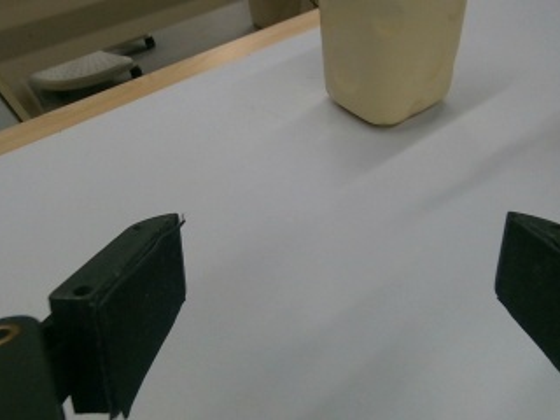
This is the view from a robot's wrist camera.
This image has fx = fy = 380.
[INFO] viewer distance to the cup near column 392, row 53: 9.5 inches
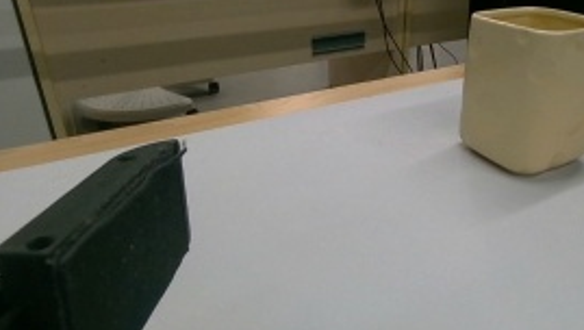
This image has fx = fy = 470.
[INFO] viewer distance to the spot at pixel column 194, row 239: 11.7 inches
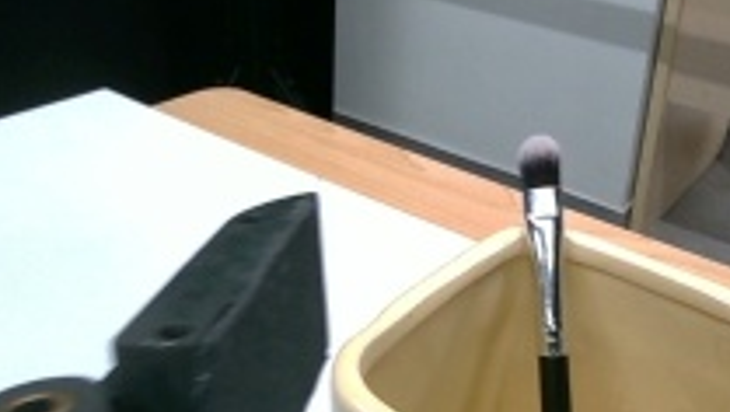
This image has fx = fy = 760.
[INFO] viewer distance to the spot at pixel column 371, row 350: 5.9 inches
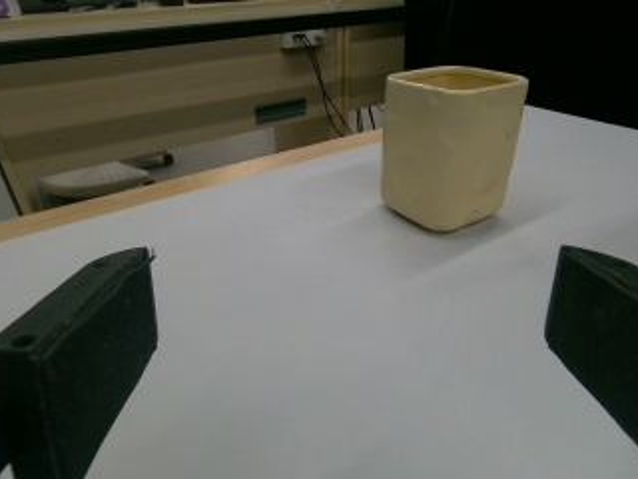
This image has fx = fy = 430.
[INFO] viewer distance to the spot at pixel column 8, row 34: 41.1 inches
